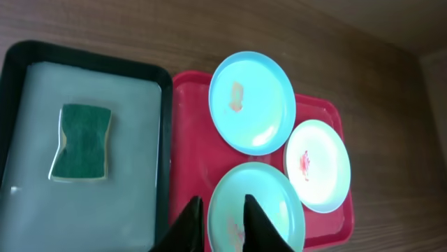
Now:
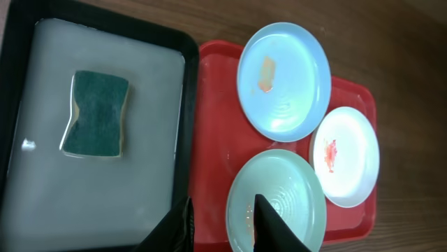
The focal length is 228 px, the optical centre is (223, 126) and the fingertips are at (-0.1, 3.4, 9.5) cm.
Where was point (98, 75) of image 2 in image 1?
[83, 107]
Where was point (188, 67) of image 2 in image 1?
[164, 95]
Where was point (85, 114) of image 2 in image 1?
[72, 141]
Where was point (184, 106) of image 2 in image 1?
[162, 128]
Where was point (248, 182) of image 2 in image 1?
[227, 194]
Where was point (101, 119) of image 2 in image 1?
[86, 145]
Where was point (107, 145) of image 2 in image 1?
[92, 168]
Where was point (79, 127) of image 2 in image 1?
[67, 154]
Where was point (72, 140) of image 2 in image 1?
[60, 165]
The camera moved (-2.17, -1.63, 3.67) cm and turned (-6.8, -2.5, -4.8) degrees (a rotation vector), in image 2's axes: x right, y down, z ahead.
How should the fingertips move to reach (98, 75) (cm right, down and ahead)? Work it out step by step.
Same point in image 1: (83, 107)
Lens distortion: small
With the camera's turn undone = (83, 107) rotated by (6.8, 2.5, 4.8) degrees = (97, 69)
Disparity in y = 69 - 75 = -6 px, too small to triangulate
Depth ≈ 24.3 cm
Right of the camera ≈ -13.5 cm
Down from the camera ≈ -5.5 cm
From the fingertips = (right, down, depth) - fingertips = (-13.5, -5.5, 24.3) - (-0.1, 3.4, 9.5) = (-13.4, -8.9, 14.8) cm
Is that point where the fingertips would close? no
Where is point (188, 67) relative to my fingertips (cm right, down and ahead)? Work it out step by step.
Same point in image 1: (164, 95)
Lens distortion: small
With the camera's turn undone = (164, 95) rotated by (6.8, 2.5, 4.8) degrees = (177, 63)
Disparity in x = 177 - 188 = -11 px
Pixels from centre = 177 - 223 = -46 px
Depth = (focal length * move right - pixels from centre * move ahead) / disparity = (228 * (-2.17) - (-46) * 3.67) / (-11) = (-494.76 - (-168.82)) / (-11) = -325.94 / (-11) = 29.6 cm
Right of the camera = (x - centre x) * depth / focal length = (188 - 223) * 29.6 / 228 = -4.5 cm
Down from the camera = (y - centre y) * depth / focal length = (67 - 126) * 29.6 / 228 = -7.7 cm
From the fingertips = (right, down, depth) - fingertips = (-4.5, -7.7, 29.6) - (-0.1, 3.4, 9.5) = (-4.4, -11.1, 20.1) cm
Is that point where the fingertips would close? no
